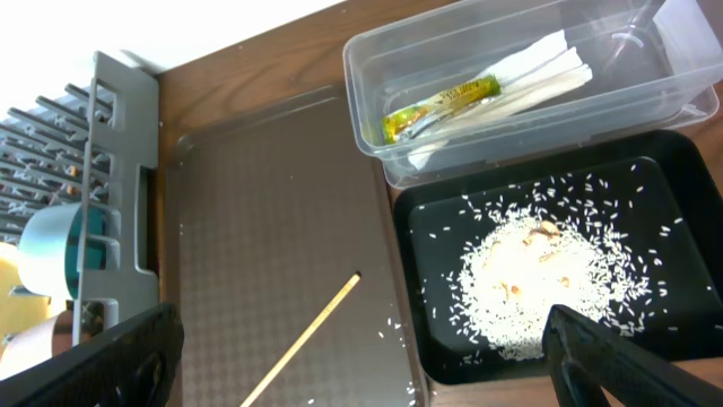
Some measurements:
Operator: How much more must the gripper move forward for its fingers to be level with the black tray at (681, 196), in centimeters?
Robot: About 23.6 centimeters.
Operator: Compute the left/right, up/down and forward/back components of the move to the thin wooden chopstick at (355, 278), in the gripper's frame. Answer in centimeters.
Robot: Left by 0.5 centimeters, down by 17.2 centimeters and forward by 25.9 centimeters.
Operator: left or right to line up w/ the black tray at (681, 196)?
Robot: Right.
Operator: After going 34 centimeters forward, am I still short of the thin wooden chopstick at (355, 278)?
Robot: Nope.
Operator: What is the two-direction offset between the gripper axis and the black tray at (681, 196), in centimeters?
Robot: Right by 29.6 centimeters and down by 6.3 centimeters.
